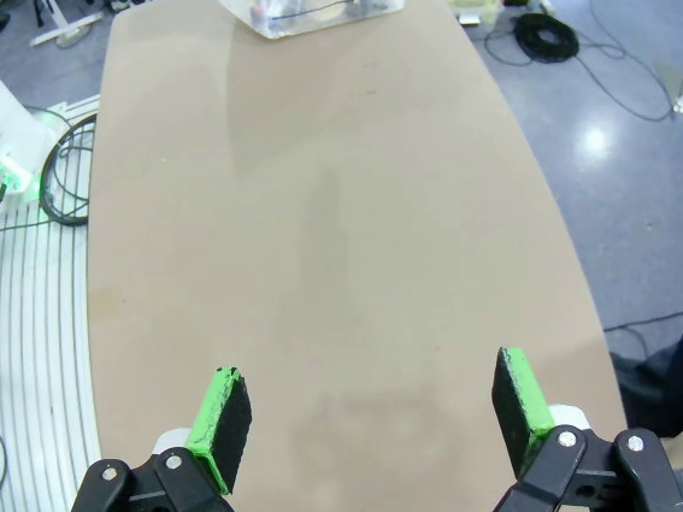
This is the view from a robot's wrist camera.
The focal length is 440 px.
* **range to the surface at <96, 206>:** 0.518 metres
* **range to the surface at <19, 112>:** 0.595 metres
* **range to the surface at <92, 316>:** 0.464 metres
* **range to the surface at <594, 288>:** 1.400 metres
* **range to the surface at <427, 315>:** 0.466 metres
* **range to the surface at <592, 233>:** 1.479 metres
